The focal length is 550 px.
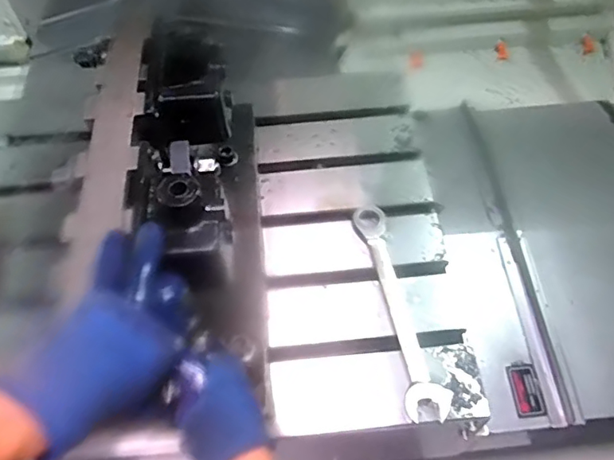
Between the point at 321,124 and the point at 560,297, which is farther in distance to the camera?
the point at 321,124

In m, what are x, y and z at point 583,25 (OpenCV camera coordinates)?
(0.933, -0.690, 1.819)

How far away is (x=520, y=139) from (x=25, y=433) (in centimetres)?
91.2

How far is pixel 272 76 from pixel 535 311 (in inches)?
46.70

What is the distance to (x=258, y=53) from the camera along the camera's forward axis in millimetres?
1697

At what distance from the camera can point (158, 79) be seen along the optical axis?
62.2 centimetres

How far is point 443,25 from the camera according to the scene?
1.79 m

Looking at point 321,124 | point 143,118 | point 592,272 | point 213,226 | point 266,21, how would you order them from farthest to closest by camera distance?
point 266,21 → point 321,124 → point 592,272 → point 143,118 → point 213,226

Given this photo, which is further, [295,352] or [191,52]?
[295,352]

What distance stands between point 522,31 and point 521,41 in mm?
35

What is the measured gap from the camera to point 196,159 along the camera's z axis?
617mm

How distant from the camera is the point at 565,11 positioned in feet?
5.85

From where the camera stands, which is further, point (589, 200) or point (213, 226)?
point (589, 200)

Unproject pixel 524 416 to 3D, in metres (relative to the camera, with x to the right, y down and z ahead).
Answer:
(0.294, 0.252, 0.730)

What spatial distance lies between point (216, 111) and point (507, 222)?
1.637ft

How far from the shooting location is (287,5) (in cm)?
164.8

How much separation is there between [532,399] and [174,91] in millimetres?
610

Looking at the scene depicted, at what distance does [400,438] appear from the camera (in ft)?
2.61

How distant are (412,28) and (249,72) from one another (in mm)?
552

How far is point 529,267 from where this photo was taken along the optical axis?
0.82 metres

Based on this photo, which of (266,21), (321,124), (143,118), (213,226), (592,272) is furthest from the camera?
(266,21)

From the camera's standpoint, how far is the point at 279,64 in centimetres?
171.5

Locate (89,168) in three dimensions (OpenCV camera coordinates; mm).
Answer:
(-214, -61, 545)
